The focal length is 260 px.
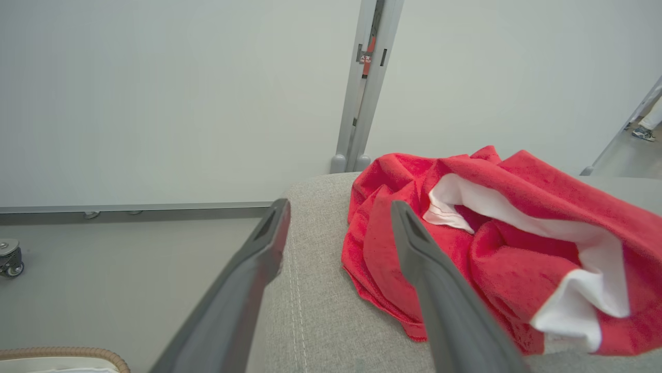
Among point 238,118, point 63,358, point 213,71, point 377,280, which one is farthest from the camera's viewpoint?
point 238,118

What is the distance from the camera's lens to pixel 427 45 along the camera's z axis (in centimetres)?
54.8

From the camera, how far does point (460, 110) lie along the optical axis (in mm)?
663

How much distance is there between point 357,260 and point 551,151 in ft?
3.10

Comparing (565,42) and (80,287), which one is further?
(565,42)

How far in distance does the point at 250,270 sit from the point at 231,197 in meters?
0.66

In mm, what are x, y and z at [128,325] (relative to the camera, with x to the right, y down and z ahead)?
(-400, 274, 480)

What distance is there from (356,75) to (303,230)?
40.9 centimetres

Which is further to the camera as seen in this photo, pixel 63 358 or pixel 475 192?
pixel 63 358

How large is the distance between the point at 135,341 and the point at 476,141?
0.94 meters

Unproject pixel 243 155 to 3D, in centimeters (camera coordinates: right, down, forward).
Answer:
(-21.3, -7.4, 61.9)

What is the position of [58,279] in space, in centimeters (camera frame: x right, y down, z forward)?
(-60.1, 20.7, 52.5)

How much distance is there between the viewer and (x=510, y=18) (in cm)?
54.3

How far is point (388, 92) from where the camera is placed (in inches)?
23.54

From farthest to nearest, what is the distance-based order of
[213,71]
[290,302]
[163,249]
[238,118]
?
[163,249]
[238,118]
[213,71]
[290,302]

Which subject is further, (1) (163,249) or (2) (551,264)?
(1) (163,249)

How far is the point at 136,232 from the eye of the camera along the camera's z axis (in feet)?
2.16

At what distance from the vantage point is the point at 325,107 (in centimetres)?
59.1

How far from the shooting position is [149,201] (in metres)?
0.64

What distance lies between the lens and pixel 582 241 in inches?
5.18

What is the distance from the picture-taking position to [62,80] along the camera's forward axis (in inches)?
17.44

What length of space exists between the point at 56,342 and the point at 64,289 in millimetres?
120

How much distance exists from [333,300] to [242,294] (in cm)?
18.0
